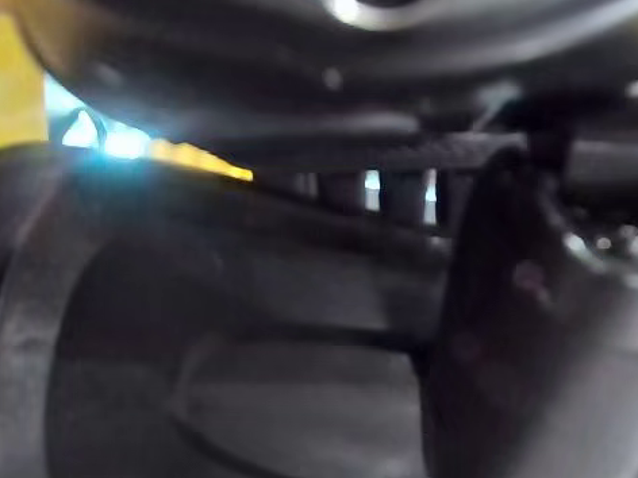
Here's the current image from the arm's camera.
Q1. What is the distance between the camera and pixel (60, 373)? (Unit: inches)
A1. The depth is 4.0 in.

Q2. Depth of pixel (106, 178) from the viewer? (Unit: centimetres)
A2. Around 10.0 cm.

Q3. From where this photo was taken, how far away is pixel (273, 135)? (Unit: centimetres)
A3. Around 6.2 cm.

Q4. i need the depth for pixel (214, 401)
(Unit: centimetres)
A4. I'd estimate 9.5 cm.

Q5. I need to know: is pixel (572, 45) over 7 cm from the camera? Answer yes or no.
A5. No

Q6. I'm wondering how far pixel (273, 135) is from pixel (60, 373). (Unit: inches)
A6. 3.2 in

